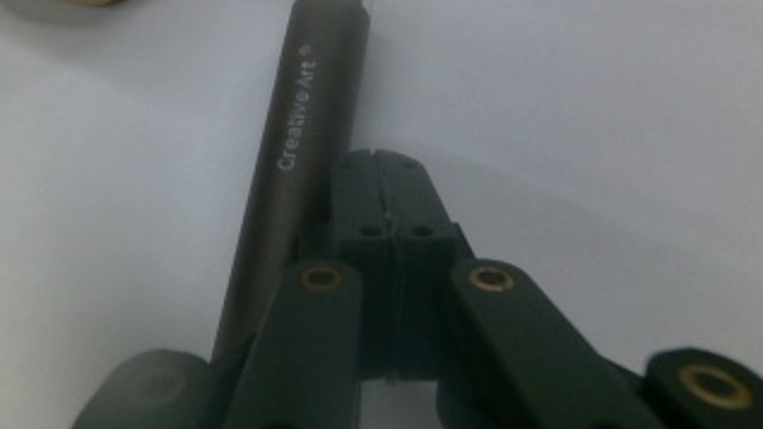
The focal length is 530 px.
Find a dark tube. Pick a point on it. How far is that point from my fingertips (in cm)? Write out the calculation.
Where the fingertips would meet: pixel (367, 191), depth ≈ 11.2 cm
Dark tube: pixel (306, 128), depth ≈ 8.9 cm
Ahead = object depth - fingertip depth = 8.9 - 11.2 = -2.3 cm
Right of the fingertips ≈ -1.2 cm
Down from the fingertips ≈ -1.2 cm
Distance = √(ahead² + right² + down²) = √((-2.3)² + (-1.2)² + (-1.2)²) = 2.9 cm
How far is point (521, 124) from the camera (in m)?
0.121
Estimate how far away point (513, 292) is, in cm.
6.4
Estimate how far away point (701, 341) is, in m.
0.098
